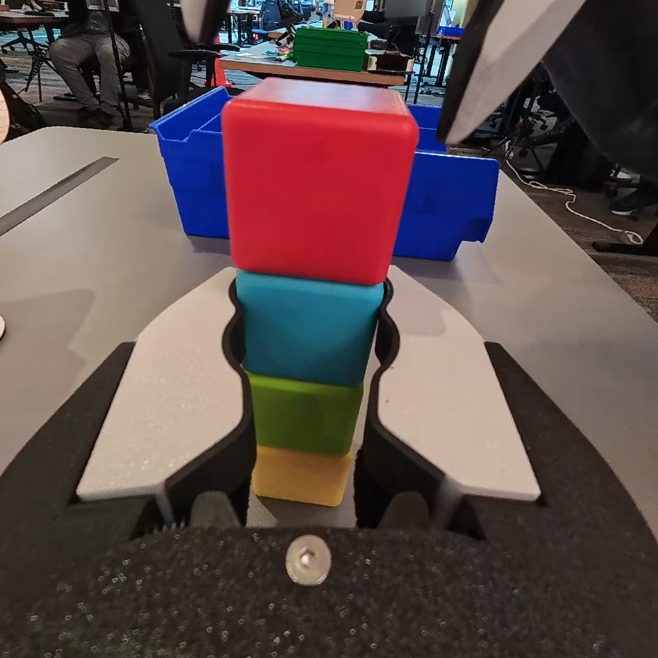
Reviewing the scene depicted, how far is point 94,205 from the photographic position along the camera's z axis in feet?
1.270

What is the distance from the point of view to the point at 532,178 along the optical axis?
281.6 centimetres

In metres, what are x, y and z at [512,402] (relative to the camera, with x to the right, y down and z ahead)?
(0.037, 0.014, 0.079)

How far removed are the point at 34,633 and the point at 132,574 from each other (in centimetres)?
1.1

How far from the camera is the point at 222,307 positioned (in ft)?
0.334

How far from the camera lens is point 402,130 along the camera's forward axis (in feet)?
0.243

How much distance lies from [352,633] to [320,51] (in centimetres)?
176.7

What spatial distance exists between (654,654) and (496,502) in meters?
0.021

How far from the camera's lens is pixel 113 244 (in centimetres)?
33.4

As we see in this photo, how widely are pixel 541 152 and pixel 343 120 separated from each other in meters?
3.874

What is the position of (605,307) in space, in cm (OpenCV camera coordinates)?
(23.7, -2.1, 33.2)

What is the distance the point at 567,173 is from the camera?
276.1 centimetres

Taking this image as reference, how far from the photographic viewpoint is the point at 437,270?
35.3 centimetres

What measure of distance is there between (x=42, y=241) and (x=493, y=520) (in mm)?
406

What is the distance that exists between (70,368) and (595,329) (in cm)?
37.8

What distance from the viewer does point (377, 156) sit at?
77 millimetres

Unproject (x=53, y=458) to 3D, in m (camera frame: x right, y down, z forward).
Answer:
(-0.048, 0.022, 0.066)

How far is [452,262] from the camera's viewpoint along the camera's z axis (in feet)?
1.201
